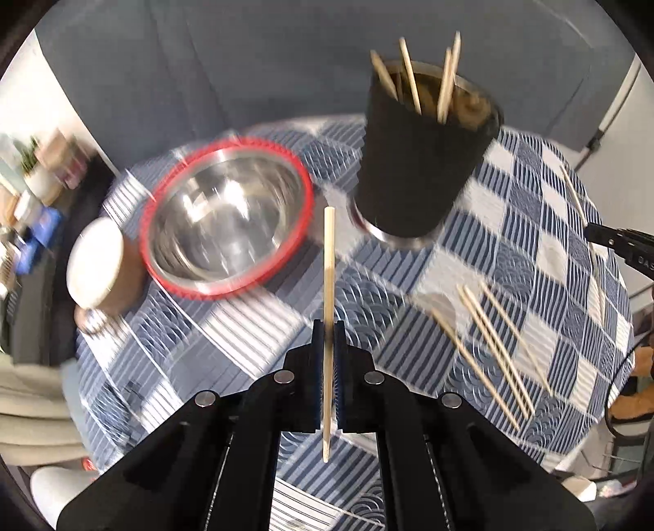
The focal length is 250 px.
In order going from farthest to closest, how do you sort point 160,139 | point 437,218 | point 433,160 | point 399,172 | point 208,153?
point 160,139
point 208,153
point 437,218
point 399,172
point 433,160

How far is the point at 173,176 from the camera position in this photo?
0.252 meters

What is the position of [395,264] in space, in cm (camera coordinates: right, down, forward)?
(7.6, -0.2, 26.8)

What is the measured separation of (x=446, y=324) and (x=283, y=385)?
21.7cm

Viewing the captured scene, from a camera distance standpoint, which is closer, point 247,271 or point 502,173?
point 247,271

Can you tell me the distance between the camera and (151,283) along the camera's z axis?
256 millimetres

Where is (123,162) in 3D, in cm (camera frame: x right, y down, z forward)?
(-37.1, -18.9, 31.9)

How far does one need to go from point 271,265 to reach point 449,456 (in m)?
0.180

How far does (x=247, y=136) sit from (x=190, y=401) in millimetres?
392

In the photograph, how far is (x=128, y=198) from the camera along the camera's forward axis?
31.6 cm

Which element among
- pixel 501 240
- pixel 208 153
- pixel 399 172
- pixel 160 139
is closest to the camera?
pixel 399 172

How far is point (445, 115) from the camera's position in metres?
0.184

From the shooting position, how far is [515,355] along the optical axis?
223 millimetres

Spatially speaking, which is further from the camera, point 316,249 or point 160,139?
point 160,139

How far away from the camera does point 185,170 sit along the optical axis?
25.3 cm

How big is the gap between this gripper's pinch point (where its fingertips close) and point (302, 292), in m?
0.129

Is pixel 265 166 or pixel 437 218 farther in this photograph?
pixel 265 166

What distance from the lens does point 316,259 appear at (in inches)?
10.62

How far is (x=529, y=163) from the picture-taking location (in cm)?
35.1

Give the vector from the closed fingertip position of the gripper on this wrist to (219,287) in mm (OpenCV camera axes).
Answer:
(-88, -17, 66)

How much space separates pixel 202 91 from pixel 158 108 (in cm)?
7.7

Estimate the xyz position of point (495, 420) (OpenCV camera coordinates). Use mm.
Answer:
(190, 174, 195)

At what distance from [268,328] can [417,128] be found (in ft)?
0.720

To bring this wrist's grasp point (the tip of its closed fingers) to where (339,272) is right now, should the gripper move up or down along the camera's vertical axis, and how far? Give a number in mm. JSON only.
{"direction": "up", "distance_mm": 28}

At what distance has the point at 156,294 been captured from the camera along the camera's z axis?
252 mm

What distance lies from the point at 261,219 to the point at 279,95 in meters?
0.198

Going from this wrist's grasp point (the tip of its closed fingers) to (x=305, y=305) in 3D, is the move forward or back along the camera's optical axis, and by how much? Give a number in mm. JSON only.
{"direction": "forward", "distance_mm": 121}
